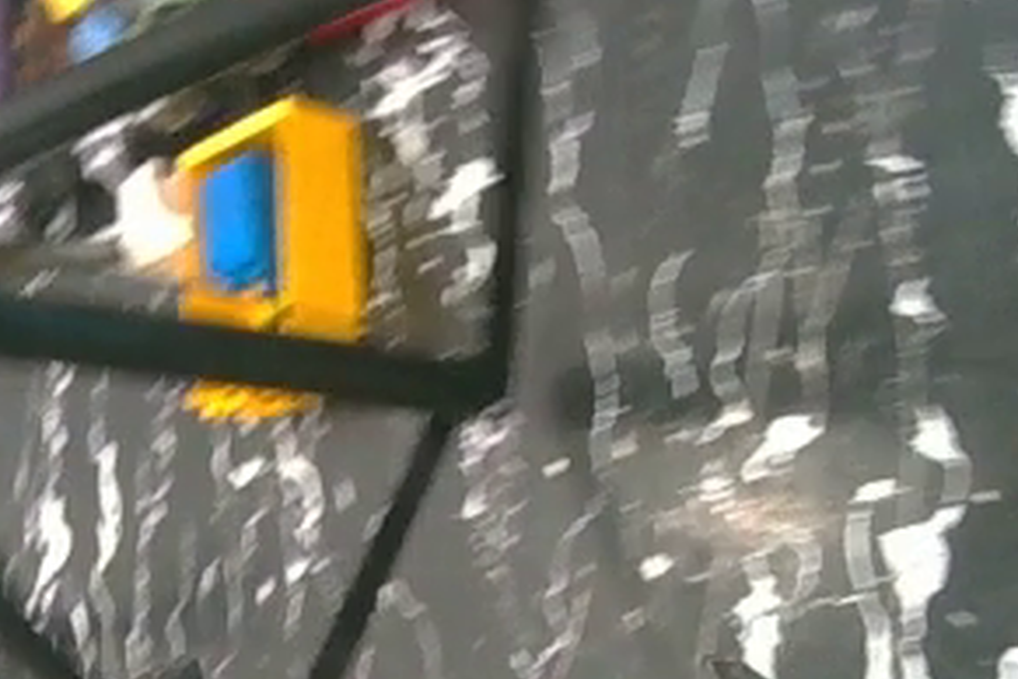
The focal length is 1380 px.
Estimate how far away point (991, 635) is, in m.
0.318
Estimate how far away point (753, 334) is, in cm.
36.9
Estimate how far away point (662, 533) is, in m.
0.389
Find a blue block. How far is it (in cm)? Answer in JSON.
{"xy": [236, 187], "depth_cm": 49.1}
